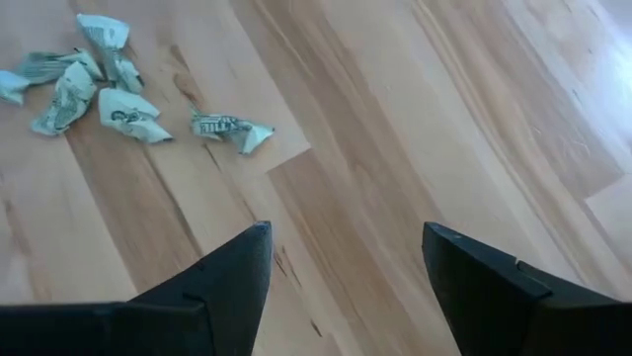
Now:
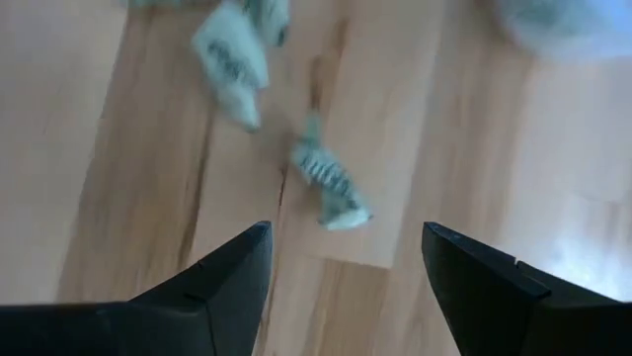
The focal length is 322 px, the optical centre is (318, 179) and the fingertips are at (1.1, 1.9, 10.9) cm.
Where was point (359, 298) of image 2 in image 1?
[306, 177]
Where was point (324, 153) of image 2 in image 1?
[210, 116]
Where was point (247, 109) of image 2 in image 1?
[157, 131]
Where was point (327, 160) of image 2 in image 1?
[215, 118]
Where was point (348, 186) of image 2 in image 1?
[238, 122]
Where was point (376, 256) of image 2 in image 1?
[296, 147]
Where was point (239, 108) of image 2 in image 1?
[150, 133]
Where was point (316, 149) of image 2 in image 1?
[203, 117]
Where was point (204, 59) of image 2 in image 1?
[113, 125]
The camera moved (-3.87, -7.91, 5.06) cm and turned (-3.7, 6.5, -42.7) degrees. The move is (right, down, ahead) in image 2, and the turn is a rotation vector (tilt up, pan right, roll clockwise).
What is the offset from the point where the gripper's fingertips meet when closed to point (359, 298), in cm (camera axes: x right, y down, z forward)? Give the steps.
Same point in image 1: (306, 177)
Lens distortion: small
Corrected for the turn = (306, 177) rotated by (3.7, -6.5, 42.7) degrees = (284, 137)
Shift in y = 137 - 298 = -161 px
Pixels from centre = 137 - 179 = -42 px
Depth = (focal length * move down - pixels from centre * move ahead) / shift = (322 * (-7.91) - (-42) * 5.06) / (-161) = (-2547.02 - (-212.52)) / (-161) = -2334.5 / (-161) = 14.5 cm
Right of the camera = (x - centre x) * depth / focal length = (359 - 318) * 14.5 / 322 = 1.8 cm
Down from the camera = (y - centre y) * depth / focal length = (298 - 179) * 14.5 / 322 = 5.4 cm
Offset = (right, down, depth) - fingertips = (1.8, 5.4, 14.5) - (1.1, 1.9, 10.9) = (0.7, 3.5, 3.6) cm
Would the fingertips close on that exact spot? no
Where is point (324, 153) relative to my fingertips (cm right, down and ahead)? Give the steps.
Same point in image 1: (210, 116)
Lens distortion: small
Corrected for the turn = (210, 116) rotated by (3.7, -6.5, 42.7) degrees = (253, 20)
Shift in y = 20 - 153 = -133 px
Pixels from centre = 20 - 179 = -159 px
Depth = (focal length * move down - pixels from centre * move ahead) / shift = (322 * (-7.91) - (-159) * 5.06) / (-133) = (-2547.02 - (-804.54)) / (-133) = -1742.48 / (-133) = 13.1 cm
Right of the camera = (x - centre x) * depth / focal length = (324 - 318) * 13.1 / 322 = 0.2 cm
Down from the camera = (y - centre y) * depth / focal length = (153 - 179) * 13.1 / 322 = -1.1 cm
Offset = (right, down, depth) - fingertips = (0.2, -1.1, 13.1) - (1.1, 1.9, 10.9) = (-0.9, -3.0, 2.2) cm
Would the fingertips close on that exact spot? no
